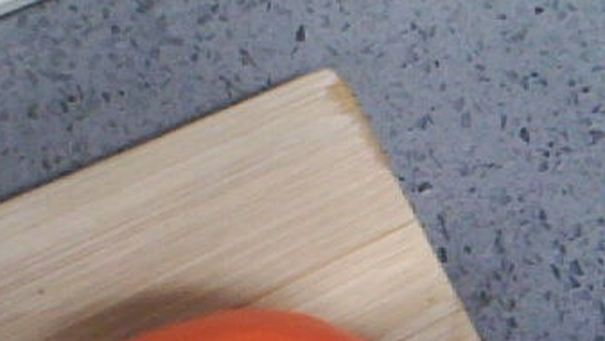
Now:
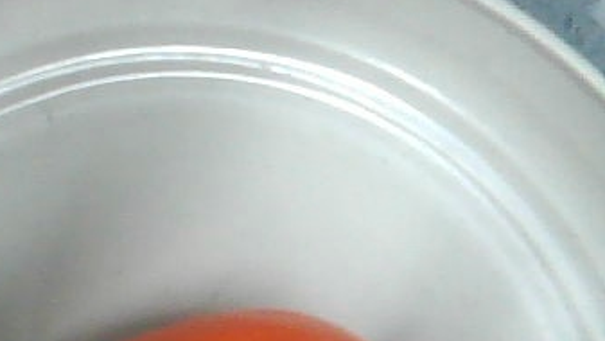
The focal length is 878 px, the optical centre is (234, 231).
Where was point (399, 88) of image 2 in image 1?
out of view
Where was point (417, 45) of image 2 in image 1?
out of view
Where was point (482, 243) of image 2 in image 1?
out of view
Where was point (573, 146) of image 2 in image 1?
out of view
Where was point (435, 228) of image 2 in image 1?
out of view
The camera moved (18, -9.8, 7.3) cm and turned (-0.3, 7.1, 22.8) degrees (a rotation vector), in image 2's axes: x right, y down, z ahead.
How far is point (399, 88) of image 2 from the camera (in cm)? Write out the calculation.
Match in image 1: out of view, so can't triangulate
Depth: about 17.4 cm
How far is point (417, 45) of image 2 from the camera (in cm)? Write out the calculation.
Match in image 1: out of view, so can't triangulate
Depth: about 16.8 cm
